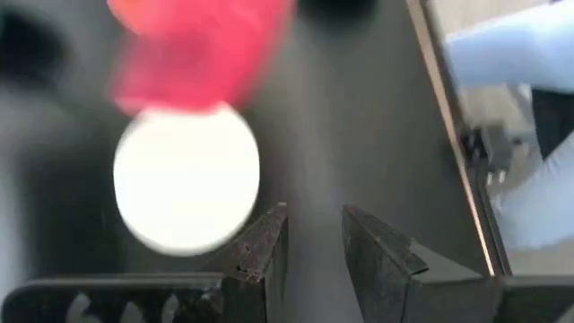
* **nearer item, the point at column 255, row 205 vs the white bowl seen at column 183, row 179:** the white bowl seen at column 183, row 179
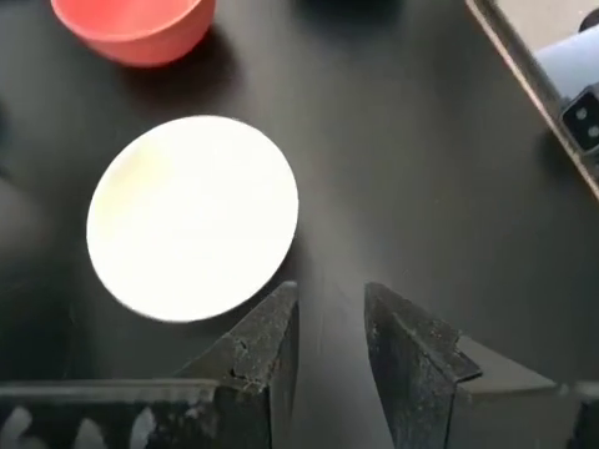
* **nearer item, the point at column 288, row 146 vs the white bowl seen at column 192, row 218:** the white bowl seen at column 192, row 218
